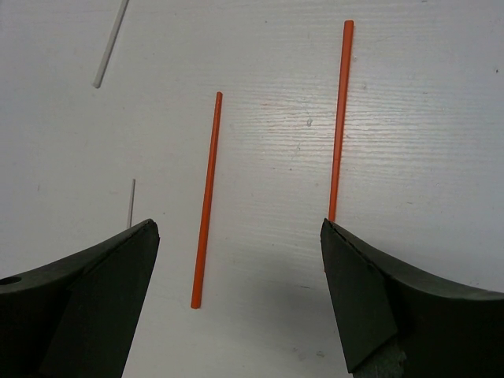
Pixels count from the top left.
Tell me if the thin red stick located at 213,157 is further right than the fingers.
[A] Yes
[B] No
B
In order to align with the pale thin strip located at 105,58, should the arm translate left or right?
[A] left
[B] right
A
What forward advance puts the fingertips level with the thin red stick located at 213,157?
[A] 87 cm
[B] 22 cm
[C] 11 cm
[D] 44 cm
C
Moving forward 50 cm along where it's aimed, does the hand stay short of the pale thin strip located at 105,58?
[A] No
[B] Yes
A
